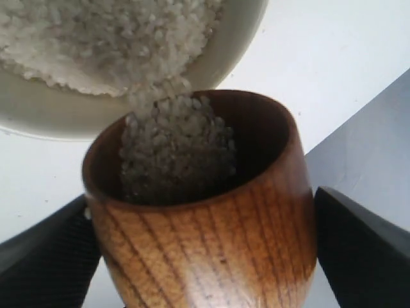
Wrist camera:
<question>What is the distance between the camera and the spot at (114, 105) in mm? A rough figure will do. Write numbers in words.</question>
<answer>One hundred fifty-six millimetres.</answer>
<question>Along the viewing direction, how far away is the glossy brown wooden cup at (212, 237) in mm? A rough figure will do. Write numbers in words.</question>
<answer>Seventy-five millimetres.</answer>
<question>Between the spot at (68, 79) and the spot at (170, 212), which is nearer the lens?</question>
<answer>The spot at (170, 212).</answer>
